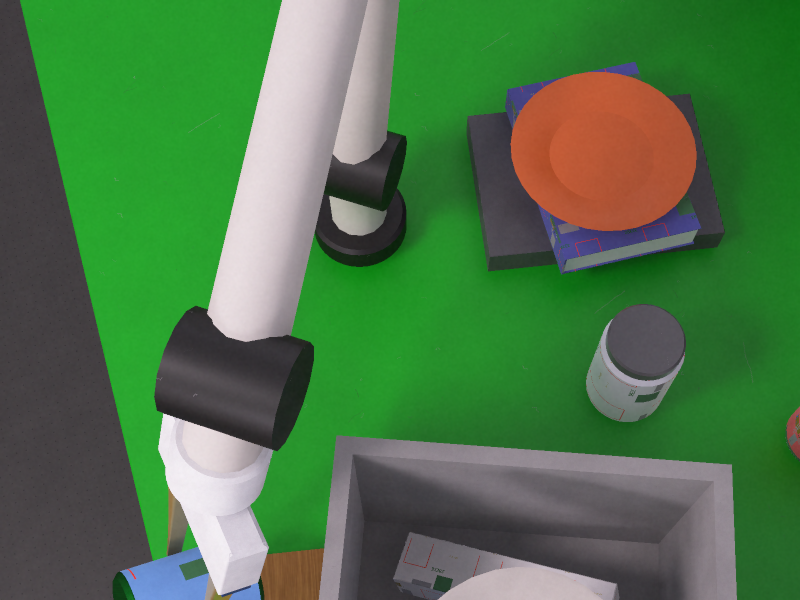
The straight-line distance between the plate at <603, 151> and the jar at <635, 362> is 0.252 m.
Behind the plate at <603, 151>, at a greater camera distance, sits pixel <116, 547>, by 0.865 m.
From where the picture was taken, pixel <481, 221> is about 1.196 m away.
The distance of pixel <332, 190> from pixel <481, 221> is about 0.192 m.
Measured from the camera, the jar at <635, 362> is 1.009 m away.
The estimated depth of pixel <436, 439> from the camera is 1.114 m.
